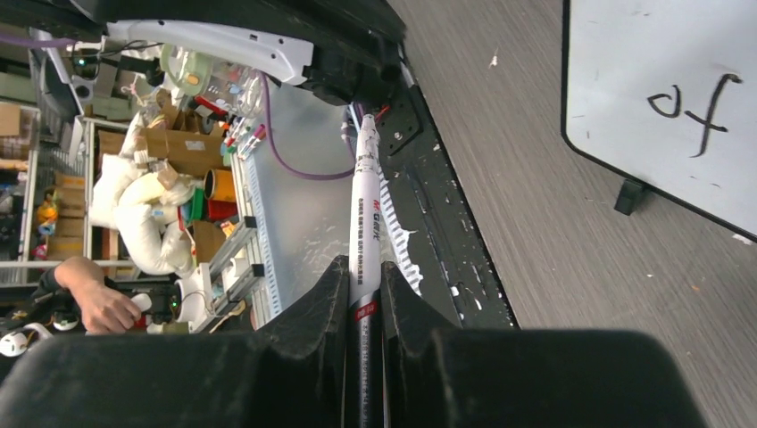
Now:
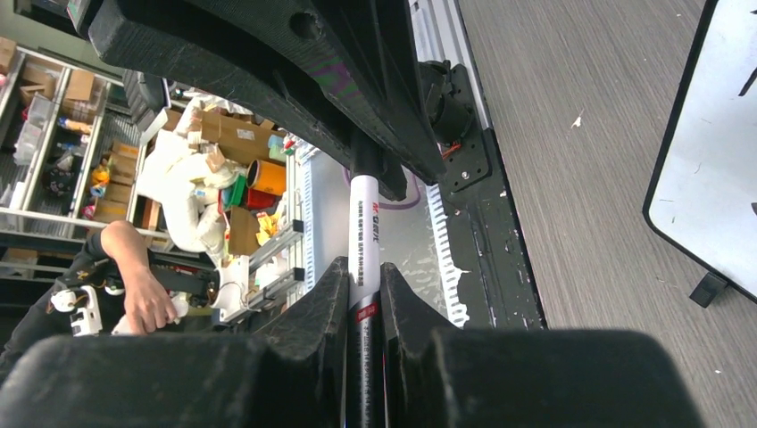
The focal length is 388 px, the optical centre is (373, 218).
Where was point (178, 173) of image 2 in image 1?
[130, 196]
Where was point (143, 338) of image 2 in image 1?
on the gripper
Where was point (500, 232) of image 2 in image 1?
[439, 185]
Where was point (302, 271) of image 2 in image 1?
[261, 267]
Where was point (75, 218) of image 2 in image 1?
[26, 261]
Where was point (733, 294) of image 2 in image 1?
[653, 197]
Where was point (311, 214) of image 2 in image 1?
[261, 208]
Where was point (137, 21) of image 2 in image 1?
moved
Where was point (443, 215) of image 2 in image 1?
[384, 180]
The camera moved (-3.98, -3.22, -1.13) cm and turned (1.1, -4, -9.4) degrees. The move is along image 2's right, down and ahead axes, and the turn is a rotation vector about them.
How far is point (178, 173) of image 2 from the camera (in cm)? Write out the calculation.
Match in image 1: (130, 196)
Lens distortion: small
Corrected for the turn = (130, 196) rotated by (-1.1, 4, 9.4) degrees = (172, 169)
Parallax in x = 172 - 178 = -6 px, too small to triangulate
Estimated depth: about 321.9 cm
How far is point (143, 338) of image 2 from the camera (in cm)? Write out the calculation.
Match in image 1: it moves with the camera, so can't triangulate
Estimated depth: about 3.4 cm
